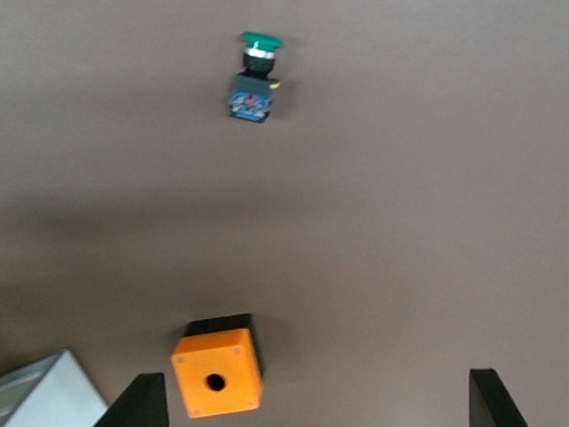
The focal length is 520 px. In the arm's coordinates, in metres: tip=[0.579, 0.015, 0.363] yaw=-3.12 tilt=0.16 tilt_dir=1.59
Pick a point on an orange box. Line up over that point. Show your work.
Orange box: pixel (214, 357)
Where the gripper would land: (337, 152)
Offset right in the picture ≈ -0.126 m
Offset up in the picture ≈ -0.194 m
Picture right, in the arm's axes = (cos(yaw), sin(yaw)) = (cos(-3.12), sin(-3.12)) = (-1.000, -0.022)
Picture up, in the arm's axes = (-sin(yaw), cos(yaw)) = (0.022, -1.000)
Move = offset right × picture right + offset up × picture up = -0.126 × (-1.000, -0.022) + (-0.194) × (0.022, -1.000) = (0.122, 0.197) m
Goal = tip + move = (0.579, 0.015) + (0.122, 0.197) = (0.701, 0.212) m
Length of the move = √(0.122² + 0.197²) = 0.232 m
Lined up already (within 0.02 m)? 0.232 ≥ 0.02, so no
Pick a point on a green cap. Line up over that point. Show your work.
Green cap: pixel (257, 40)
Where the gripper would land: (337, 152)
Offset right in the picture ≈ -0.069 m
Offset up in the picture ≈ 0.110 m
Picture right, in the arm's axes = (cos(yaw), sin(yaw)) = (cos(-3.12), sin(-3.12)) = (-1.000, -0.022)
Picture up, in the arm's axes = (-sin(yaw), cos(yaw)) = (0.022, -1.000)
Move = offset right × picture right + offset up × picture up = -0.069 × (-1.000, -0.022) + 0.110 × (0.022, -1.000) = (0.071, -0.108) m
Goal = tip + move = (0.579, 0.015) + (0.071, -0.108) = (0.650, -0.093) m
Length of the move = √(0.071² + (-0.108)²) = 0.129 m
Lined up already (within 0.02 m)? 0.129 ≥ 0.02, so no
